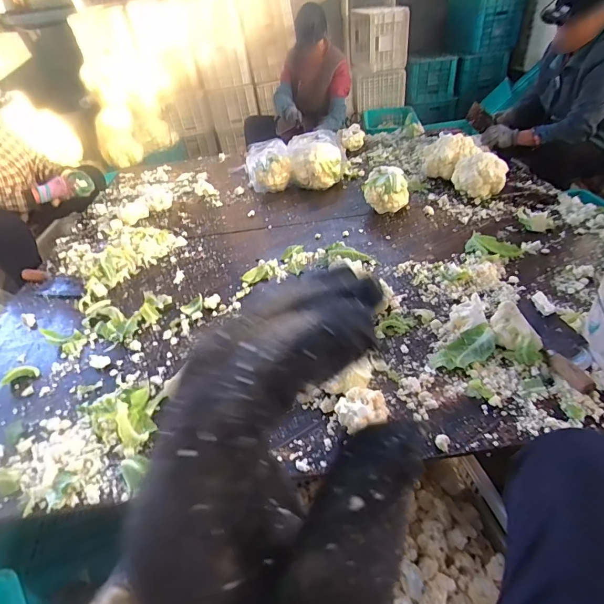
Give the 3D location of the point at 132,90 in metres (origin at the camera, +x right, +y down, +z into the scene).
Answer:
(-1.012, -1.266, 2.308)

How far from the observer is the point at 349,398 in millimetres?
696

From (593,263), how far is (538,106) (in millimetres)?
1020

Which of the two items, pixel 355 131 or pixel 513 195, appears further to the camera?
pixel 355 131

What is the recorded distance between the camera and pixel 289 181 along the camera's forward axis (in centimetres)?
156.1

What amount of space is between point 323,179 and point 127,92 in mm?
1571

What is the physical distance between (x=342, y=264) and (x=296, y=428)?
52.3 centimetres

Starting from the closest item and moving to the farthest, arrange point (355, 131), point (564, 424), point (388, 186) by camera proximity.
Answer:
point (564, 424) < point (388, 186) < point (355, 131)

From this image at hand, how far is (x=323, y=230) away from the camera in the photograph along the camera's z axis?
1.294m

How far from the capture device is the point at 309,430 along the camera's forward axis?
712mm

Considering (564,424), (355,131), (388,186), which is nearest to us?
(564,424)

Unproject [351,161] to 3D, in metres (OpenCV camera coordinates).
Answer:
(0.228, -0.645, 1.773)

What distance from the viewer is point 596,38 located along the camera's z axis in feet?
4.105

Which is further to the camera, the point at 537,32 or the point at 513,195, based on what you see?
the point at 537,32

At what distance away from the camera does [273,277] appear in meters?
1.108

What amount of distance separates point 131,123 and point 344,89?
1.323 m

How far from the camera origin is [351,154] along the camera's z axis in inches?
72.48

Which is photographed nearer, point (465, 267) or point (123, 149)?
point (465, 267)

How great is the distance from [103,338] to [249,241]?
0.544 m

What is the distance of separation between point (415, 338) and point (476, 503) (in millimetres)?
339

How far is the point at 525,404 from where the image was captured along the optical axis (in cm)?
71.5

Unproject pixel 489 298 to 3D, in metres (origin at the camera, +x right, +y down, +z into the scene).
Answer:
(0.466, -0.008, 0.958)

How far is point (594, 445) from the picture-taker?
51.1 cm
